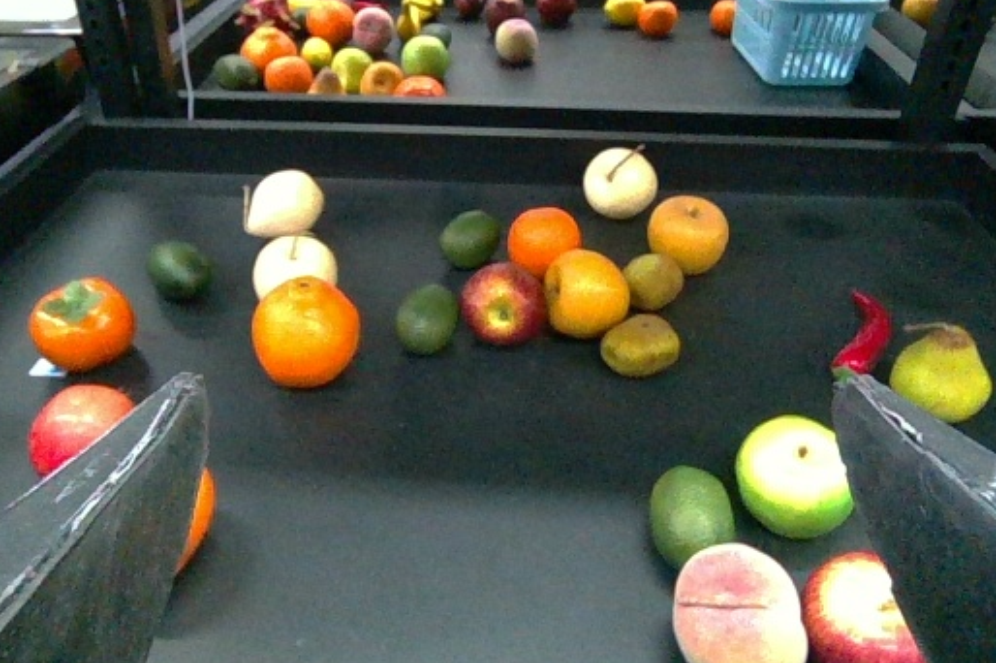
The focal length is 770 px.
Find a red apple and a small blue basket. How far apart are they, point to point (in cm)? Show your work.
Red apple: at (88, 410), depth ≈ 59.2 cm
Small blue basket: at (803, 35), depth ≈ 128.2 cm
Gap across the image ≈ 98.3 cm
Depth gap = 128.2 - 59.2 = 69.0 cm
Distance = √(gap across the image² + depth gap²) = √(98.3² + 69.0²) = 120.1 cm
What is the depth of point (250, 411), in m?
0.68
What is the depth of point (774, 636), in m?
0.44
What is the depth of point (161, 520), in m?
0.09
